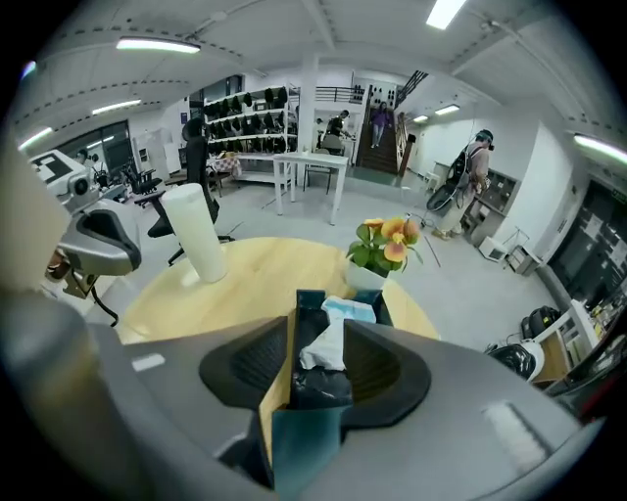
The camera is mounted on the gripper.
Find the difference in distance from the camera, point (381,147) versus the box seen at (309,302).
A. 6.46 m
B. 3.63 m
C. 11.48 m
B.
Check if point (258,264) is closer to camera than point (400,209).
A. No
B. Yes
B.
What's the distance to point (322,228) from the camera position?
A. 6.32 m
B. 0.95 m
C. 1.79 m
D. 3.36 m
C.
